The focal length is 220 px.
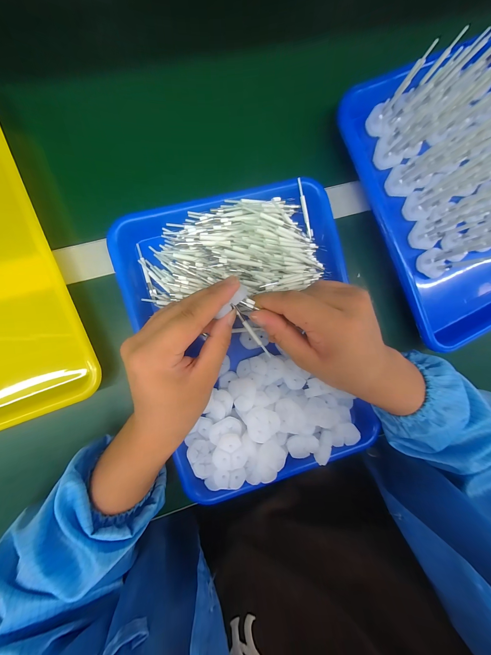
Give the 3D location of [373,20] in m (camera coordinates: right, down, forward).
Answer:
(0.266, -0.636, 0.465)

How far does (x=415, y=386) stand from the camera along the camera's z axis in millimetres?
218

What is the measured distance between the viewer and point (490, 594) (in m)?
0.158

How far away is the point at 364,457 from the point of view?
0.337 m

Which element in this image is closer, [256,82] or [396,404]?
[396,404]

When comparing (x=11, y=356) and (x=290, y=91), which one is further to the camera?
(x=290, y=91)

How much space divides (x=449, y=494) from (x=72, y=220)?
54.8cm

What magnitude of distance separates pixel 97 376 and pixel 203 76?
822 millimetres

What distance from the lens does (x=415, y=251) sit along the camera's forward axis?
29.7 cm

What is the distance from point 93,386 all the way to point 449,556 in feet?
1.145

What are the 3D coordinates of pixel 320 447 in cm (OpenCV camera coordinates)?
(8.5, 13.5, 25.3)

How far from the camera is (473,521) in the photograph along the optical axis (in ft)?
0.662

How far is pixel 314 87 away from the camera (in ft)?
1.920

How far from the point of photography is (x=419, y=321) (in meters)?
0.283

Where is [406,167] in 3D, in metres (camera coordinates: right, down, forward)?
(0.193, -0.191, 0.268)

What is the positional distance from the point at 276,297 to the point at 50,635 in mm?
313

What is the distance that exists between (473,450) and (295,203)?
31.8 cm

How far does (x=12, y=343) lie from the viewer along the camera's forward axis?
0.410m

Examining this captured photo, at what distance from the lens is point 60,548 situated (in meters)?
0.181

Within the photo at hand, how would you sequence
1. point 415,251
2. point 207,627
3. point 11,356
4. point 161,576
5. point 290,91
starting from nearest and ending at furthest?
1. point 207,627
2. point 161,576
3. point 415,251
4. point 11,356
5. point 290,91

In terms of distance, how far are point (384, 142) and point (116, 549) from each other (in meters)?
0.500

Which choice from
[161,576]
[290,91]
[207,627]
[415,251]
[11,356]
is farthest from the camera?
[290,91]
